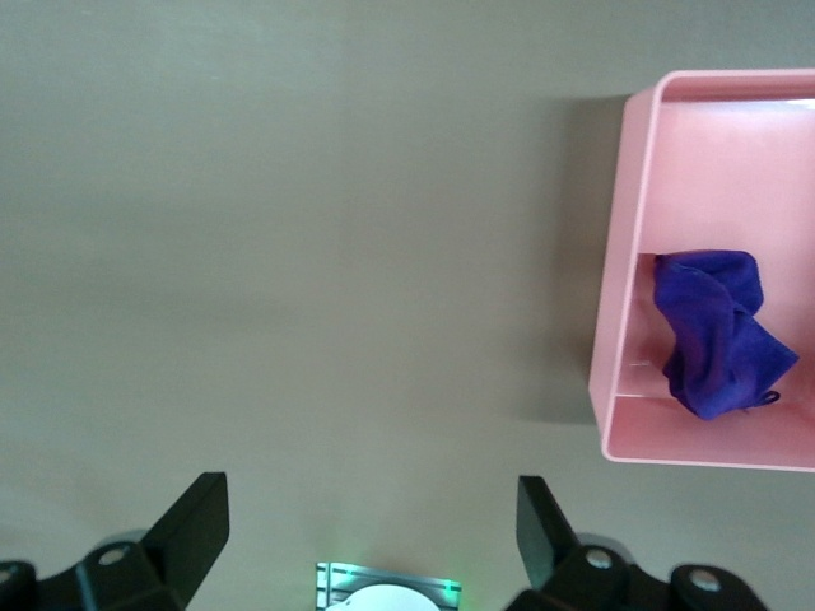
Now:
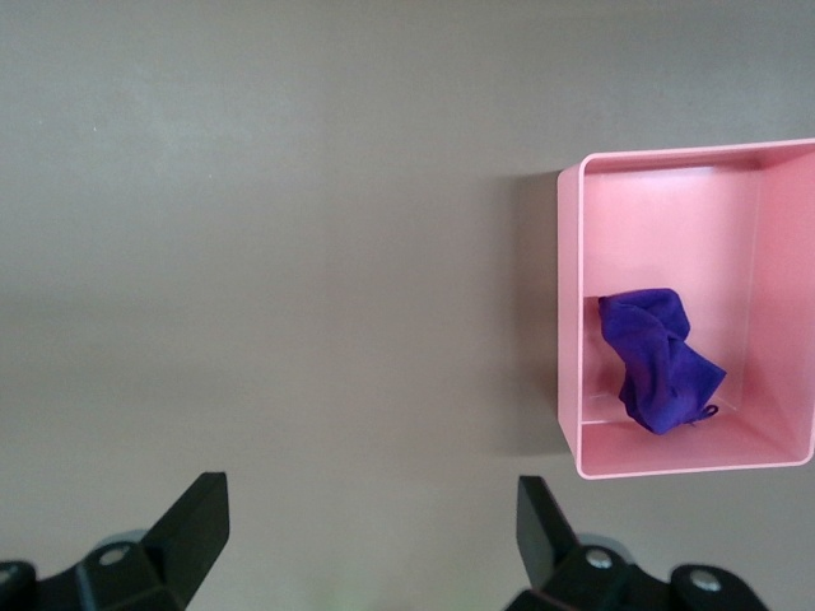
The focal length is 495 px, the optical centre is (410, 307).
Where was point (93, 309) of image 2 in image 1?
[93, 222]
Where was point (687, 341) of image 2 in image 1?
[756, 317]
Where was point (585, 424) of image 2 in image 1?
[619, 397]
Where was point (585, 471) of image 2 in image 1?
[610, 452]
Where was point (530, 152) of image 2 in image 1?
[595, 68]
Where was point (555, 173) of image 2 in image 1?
[624, 98]
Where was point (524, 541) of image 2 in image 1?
on the gripper
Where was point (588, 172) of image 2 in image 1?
[666, 99]
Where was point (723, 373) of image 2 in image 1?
[795, 358]
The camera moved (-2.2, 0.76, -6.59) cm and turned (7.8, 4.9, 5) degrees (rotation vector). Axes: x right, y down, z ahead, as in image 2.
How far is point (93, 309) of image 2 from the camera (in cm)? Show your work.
In image 1: (93, 222)
Lens distortion: small
With the camera's turn undone = (93, 222) rotated by (-7.8, -4.9, -5) degrees = (30, 318)
Parallax in x = 30 − 93 = -63 px
Pixels from centre = 30 − 410 = -380 px
Depth = (focal length × move right − pixels from centre × move ahead) ÷ parallax = (495 × (-2.2) − (-380) × (-6.59)) ÷ (-63) = (-1089 − 2504.2) ÷ (-63) = -3593.2 ÷ (-63) = 57.0 cm
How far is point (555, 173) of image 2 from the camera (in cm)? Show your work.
In image 1: (624, 98)
Lens distortion: small
With the camera's turn undone = (624, 98) rotated by (-7.8, -4.9, -5) degrees = (552, 164)
Parallax in y = 164 − 173 = -9 px, too small to triangulate
Depth ≈ 53.0 cm
